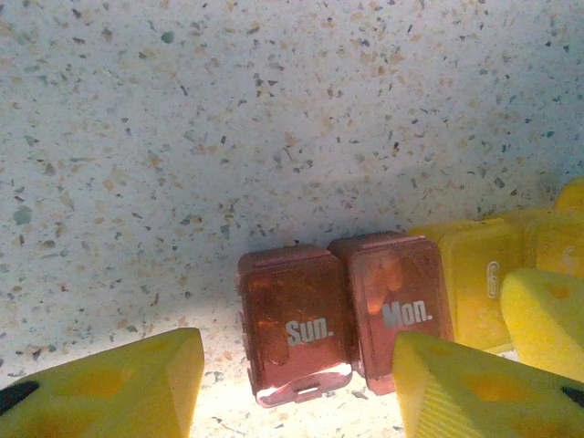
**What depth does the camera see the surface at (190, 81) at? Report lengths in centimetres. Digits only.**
10.1

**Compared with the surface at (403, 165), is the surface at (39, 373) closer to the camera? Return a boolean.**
true

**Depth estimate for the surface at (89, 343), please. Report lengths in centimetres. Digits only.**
10.3

